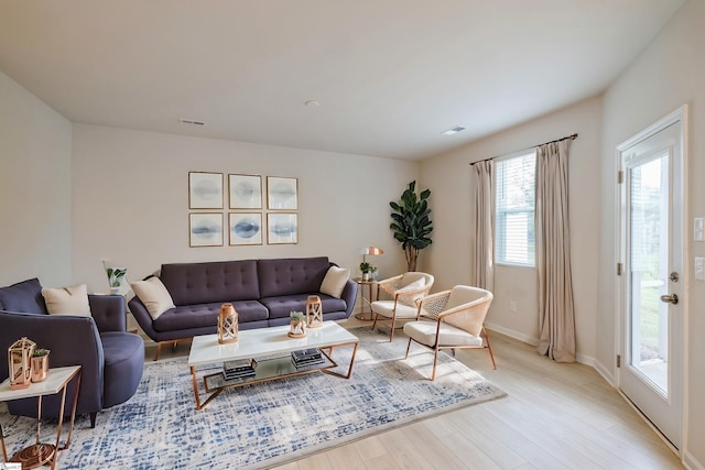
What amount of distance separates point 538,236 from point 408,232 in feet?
7.15

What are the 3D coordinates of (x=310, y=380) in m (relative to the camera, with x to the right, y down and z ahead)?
(-0.38, 1.29, 2.97)

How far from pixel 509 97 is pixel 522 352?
2.68 m

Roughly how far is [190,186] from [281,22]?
3.00m

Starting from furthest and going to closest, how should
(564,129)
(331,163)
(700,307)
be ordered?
1. (331,163)
2. (564,129)
3. (700,307)

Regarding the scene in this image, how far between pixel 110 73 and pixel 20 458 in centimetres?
266

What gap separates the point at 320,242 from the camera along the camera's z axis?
525 cm

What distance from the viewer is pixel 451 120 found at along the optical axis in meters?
3.85

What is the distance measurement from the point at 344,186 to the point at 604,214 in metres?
3.45

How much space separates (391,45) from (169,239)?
3.60 meters

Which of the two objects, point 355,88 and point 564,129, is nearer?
point 355,88

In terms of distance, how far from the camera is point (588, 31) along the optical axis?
7.12 ft

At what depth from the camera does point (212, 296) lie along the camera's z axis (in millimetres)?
4215

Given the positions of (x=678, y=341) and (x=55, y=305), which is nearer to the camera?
(x=678, y=341)

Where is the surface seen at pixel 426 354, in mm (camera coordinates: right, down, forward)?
(799, 1290, 3580)

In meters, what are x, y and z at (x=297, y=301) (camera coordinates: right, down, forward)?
(-0.69, 0.84, 4.23)

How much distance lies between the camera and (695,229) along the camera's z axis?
6.12 feet

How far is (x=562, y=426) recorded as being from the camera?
2.27 metres

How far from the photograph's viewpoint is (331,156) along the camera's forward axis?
533 centimetres

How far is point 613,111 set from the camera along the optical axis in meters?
2.93

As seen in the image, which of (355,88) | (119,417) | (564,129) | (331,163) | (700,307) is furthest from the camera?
(331,163)

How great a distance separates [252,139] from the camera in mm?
4586

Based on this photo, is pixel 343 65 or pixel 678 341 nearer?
pixel 678 341
